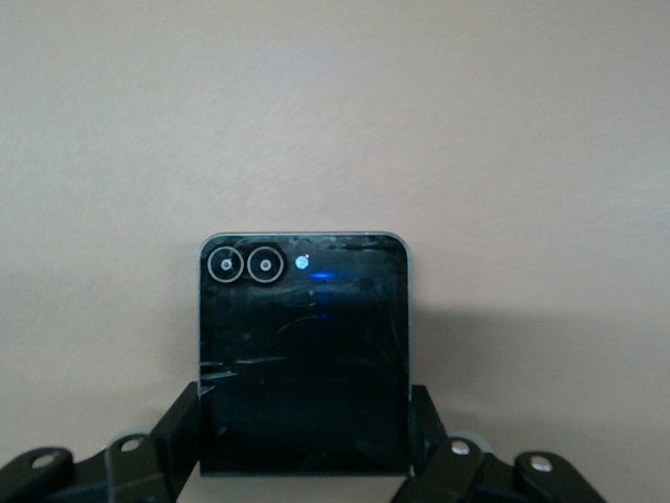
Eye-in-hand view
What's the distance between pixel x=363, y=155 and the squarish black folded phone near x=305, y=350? Approximately 78 mm
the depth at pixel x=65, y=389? Approximately 162 mm
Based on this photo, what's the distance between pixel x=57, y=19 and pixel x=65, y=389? Approximately 150 mm
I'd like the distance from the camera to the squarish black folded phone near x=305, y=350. Approximately 142 mm
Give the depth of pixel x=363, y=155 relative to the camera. Approximately 161 mm
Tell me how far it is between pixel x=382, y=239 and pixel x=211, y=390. Approximately 80 mm
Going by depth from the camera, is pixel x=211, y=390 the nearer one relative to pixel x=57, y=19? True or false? True
